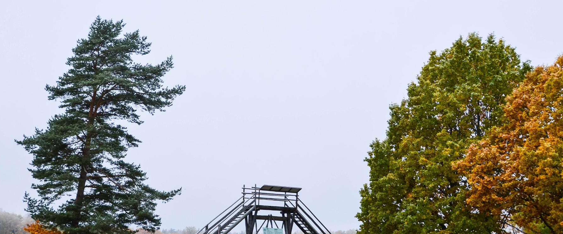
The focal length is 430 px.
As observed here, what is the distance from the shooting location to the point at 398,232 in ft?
63.7

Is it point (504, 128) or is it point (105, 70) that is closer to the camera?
point (504, 128)

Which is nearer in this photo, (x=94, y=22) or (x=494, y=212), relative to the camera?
(x=494, y=212)

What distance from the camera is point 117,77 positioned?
24.9 meters

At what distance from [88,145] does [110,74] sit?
168 inches

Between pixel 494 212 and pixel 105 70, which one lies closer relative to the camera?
pixel 494 212

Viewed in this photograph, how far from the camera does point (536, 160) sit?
14.5 metres

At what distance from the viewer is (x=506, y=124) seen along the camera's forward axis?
16.9m

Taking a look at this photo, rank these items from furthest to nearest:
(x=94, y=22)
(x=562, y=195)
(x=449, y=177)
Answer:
1. (x=94, y=22)
2. (x=449, y=177)
3. (x=562, y=195)

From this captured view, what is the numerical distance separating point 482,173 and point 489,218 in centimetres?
241

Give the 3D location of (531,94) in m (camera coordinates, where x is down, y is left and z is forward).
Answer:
(-0.86, -9.40, 16.29)

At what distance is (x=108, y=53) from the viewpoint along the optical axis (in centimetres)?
2632

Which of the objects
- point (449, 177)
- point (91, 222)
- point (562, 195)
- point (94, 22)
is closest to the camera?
point (562, 195)

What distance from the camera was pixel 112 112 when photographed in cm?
2655

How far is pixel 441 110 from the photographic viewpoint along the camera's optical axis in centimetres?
1952

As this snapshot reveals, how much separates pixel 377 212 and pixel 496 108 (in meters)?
7.21

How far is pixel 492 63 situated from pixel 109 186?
2075cm

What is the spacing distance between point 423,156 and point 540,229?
7729 mm

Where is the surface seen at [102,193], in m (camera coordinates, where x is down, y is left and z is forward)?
(4.35, 10.13, 24.46)

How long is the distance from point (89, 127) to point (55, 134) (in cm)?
165

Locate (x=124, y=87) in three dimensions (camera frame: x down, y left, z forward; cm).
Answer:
(-176, 923, 2559)

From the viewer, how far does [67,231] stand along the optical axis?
22.2 metres

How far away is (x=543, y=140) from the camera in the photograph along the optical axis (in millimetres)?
14830
